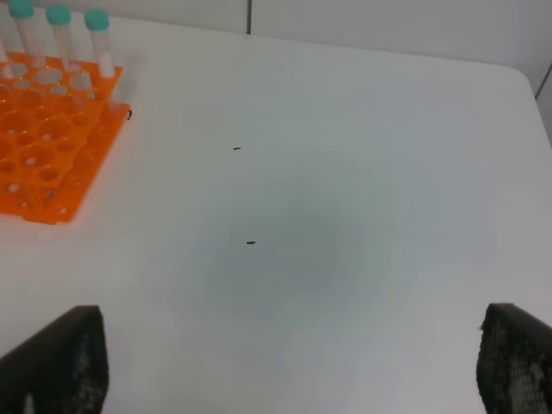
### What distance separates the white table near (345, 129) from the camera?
584 millimeters

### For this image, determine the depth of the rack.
451 millimeters

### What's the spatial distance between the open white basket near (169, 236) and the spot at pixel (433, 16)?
I can't spot any open white basket.

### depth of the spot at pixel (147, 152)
541 millimeters

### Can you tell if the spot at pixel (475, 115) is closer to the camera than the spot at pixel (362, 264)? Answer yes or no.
no

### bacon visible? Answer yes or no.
no

